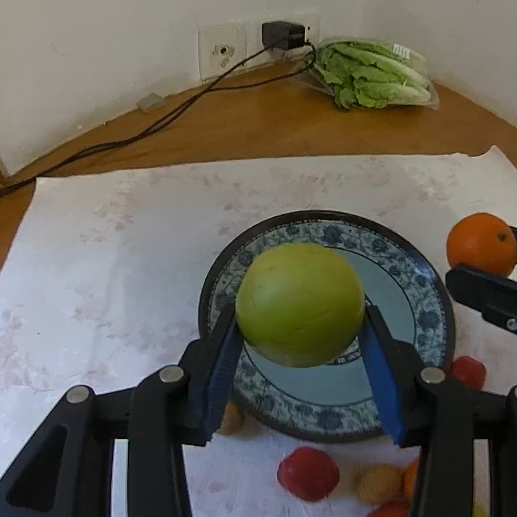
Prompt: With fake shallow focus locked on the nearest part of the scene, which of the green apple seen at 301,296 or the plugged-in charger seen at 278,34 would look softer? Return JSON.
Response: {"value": "the plugged-in charger"}

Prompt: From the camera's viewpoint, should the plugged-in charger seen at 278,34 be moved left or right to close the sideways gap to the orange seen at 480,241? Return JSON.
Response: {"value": "right"}

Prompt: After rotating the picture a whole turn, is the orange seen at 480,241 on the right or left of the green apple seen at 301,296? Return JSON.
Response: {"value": "right"}

